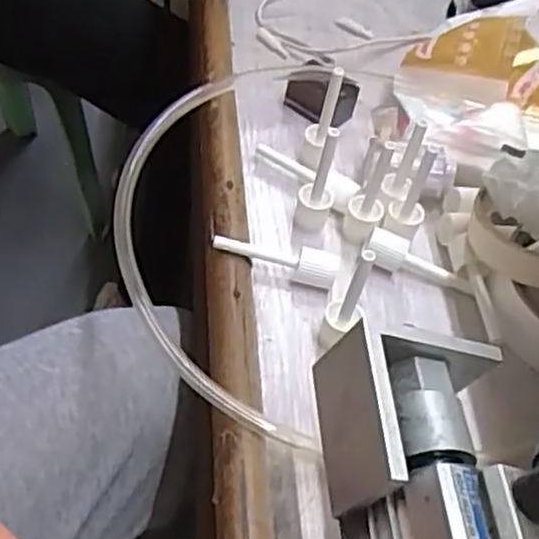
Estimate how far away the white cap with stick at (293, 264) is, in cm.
38.5
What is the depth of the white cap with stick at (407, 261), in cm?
38.8
